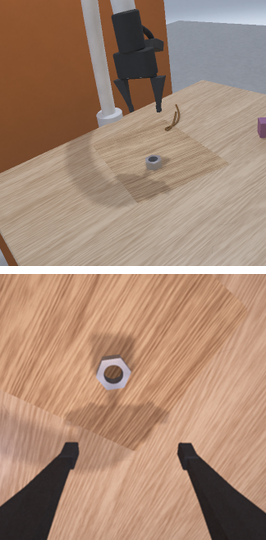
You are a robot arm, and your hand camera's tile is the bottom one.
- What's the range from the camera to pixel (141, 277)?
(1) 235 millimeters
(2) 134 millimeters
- 1
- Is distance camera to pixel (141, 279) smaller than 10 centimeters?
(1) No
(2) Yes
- 1
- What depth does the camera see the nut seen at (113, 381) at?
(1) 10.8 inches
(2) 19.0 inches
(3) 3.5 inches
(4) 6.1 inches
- 1
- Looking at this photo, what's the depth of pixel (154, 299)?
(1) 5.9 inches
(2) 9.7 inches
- 2
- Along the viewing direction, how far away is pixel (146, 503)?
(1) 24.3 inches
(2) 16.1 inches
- 2
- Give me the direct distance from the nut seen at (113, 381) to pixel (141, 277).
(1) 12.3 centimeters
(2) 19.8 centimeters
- 1
